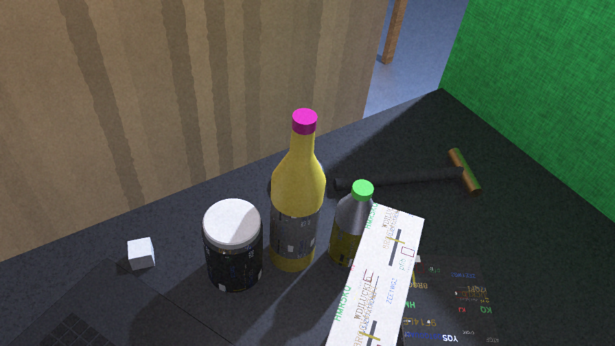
Query: Can you tell if the jar located at [233, 244] is more than 1000 mm away from the camera?
a. Yes b. No
Result: b. No
Query: Quick one: depth of the spot at pixel [576, 200]?
a. 898 mm b. 574 mm
Result: a. 898 mm
Query: How far does the bottle located at [296, 198] lie from the point of view of this shot?
a. 220 mm b. 364 mm c. 601 mm
Result: c. 601 mm
Query: What's the depth of the cube located at [141, 253] in this frame?
a. 703 mm b. 367 mm c. 1345 mm
Result: a. 703 mm
